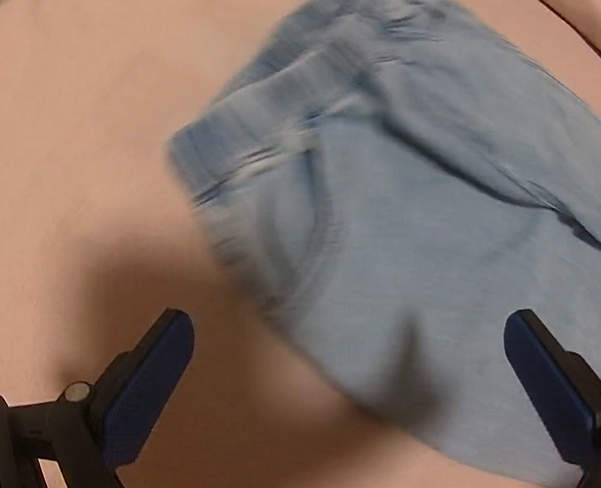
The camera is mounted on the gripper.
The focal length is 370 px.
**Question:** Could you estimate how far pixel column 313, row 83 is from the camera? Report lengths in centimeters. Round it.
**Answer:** 19 cm

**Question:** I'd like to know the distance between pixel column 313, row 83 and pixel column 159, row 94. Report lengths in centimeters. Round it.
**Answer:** 9 cm

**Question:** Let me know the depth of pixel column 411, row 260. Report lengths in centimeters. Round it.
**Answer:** 19 cm

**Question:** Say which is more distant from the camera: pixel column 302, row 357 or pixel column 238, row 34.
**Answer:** pixel column 238, row 34

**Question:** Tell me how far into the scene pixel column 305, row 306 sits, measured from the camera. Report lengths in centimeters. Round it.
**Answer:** 18 cm

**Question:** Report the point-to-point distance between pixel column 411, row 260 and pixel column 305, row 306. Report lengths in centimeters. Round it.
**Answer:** 6 cm

